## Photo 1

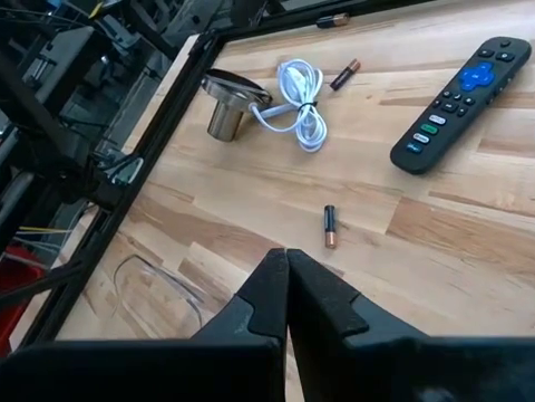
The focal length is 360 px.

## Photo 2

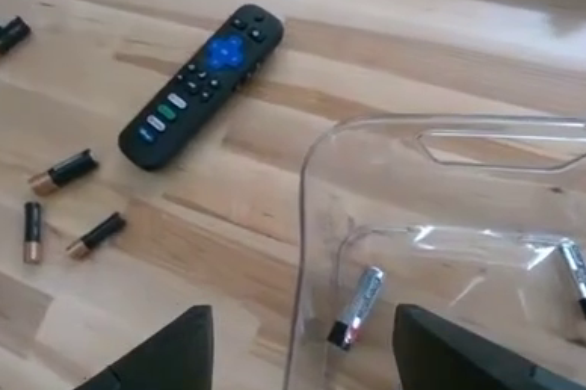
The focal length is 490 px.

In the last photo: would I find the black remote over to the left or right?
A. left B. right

A

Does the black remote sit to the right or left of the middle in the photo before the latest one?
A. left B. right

B

